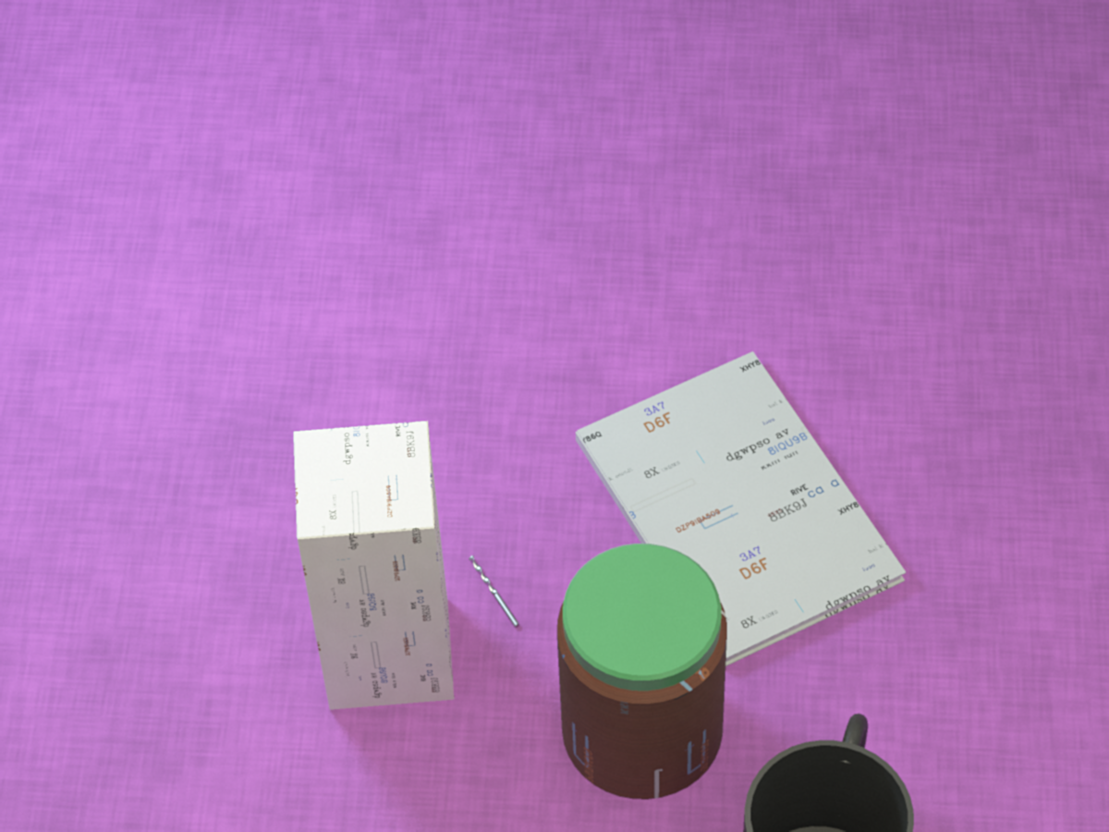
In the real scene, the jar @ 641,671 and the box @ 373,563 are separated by 0.15 m, point to point.
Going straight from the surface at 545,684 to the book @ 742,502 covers 0.16 m.
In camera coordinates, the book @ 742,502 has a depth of 1.70 m.
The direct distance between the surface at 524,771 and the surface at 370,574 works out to 0.17 m.
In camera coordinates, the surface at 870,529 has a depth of 1.69 m.
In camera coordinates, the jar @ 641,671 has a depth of 1.50 m.
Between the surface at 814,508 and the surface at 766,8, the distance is 0.40 m.
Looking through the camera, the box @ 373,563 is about 1.52 m away.
